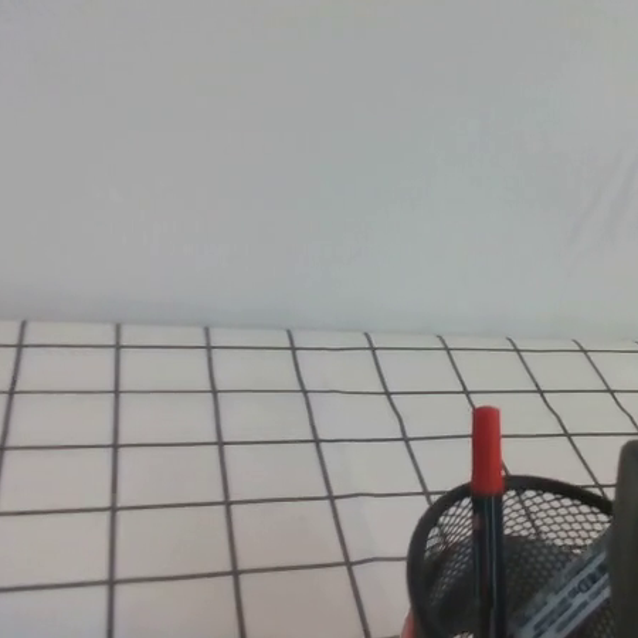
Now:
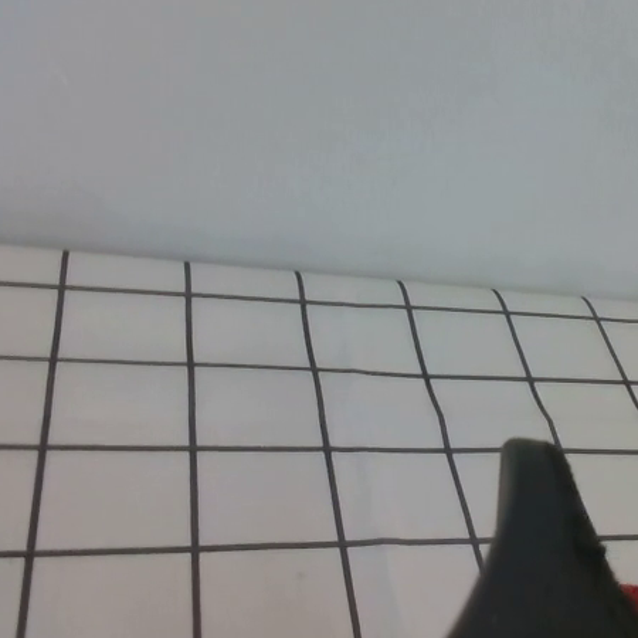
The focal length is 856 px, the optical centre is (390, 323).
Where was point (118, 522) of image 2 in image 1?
[172, 488]
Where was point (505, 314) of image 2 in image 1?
[446, 350]
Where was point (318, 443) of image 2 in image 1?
[310, 437]
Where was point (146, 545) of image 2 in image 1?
[193, 501]
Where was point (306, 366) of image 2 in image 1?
[298, 389]
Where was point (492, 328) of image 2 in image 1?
[437, 359]
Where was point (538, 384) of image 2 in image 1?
[472, 395]
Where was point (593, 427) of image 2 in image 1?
[514, 421]
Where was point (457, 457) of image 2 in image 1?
[412, 443]
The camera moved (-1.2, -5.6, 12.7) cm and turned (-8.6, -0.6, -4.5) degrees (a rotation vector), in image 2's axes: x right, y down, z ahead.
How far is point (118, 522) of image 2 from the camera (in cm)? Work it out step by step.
Match in image 1: (172, 488)
Lens distortion: small
With the camera's turn undone = (172, 488) rotated by (8.6, 0.6, 4.5) degrees = (178, 341)
Disparity in y = 341 - 522 = -181 px
Pixels from centre = 341 - 323 = 18 px
Depth = (focal length × move down - pixels from centre × move ahead) / disparity = (856 × (-5.6) - 18 × 12.7) / (-181) = (-4793.6 - 228.6) / (-181) = -5022.2 / (-181) = 27.7 cm
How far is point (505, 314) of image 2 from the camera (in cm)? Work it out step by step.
Match in image 1: (446, 350)
Lens distortion: small
With the camera's turn undone = (446, 350) rotated by (8.6, 0.6, 4.5) degrees = (458, 226)
Disparity in y = 226 - 314 = -88 px
Pixels from centre = 226 - 323 = -97 px
Depth = (focal length × move down - pixels from centre × move ahead) / disparity = (856 × (-5.6) - (-97) × 12.7) / (-88) = (-4793.6 - (-1231.9)) / (-88) = -3561.7 / (-88) = 40.5 cm
